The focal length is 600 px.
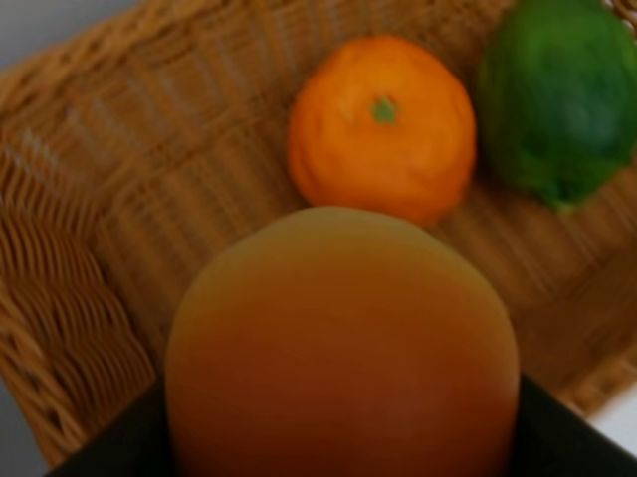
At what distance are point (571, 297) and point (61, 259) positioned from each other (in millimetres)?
203

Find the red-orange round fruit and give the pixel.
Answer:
[344, 348]

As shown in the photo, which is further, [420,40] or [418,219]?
[420,40]

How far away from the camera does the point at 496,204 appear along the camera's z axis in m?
0.269

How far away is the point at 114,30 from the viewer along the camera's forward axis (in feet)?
0.737

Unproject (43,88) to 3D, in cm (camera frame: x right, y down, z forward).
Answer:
(-9.8, -5.3, 22.0)

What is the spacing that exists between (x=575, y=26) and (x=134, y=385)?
21.2 centimetres

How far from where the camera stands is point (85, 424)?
184mm

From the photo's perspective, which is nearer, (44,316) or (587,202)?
(44,316)

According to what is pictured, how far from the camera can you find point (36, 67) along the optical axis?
21.8 cm

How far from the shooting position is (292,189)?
0.263 meters

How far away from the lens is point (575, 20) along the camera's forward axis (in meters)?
0.235

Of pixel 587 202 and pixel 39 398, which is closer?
pixel 39 398

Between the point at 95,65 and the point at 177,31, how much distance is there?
0.035 meters

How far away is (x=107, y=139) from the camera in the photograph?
0.809 ft

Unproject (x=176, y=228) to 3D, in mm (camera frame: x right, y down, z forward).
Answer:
(-59, -3, 254)

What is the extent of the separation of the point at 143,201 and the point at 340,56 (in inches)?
4.01

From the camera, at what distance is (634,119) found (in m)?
0.235
